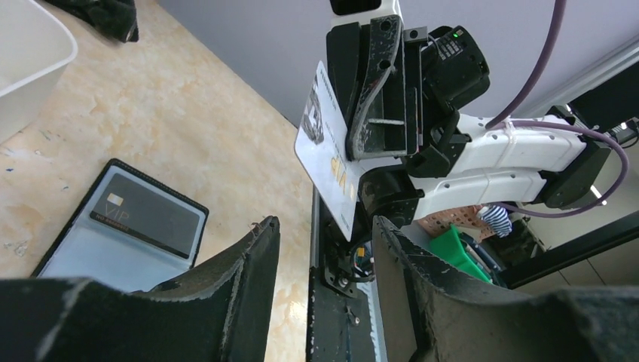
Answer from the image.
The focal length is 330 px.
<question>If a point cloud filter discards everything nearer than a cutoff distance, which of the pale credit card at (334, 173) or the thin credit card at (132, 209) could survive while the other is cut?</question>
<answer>The thin credit card</answer>
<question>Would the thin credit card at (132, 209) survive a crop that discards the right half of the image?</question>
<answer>Yes</answer>
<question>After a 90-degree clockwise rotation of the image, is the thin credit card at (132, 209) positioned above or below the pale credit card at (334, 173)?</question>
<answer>Above</answer>
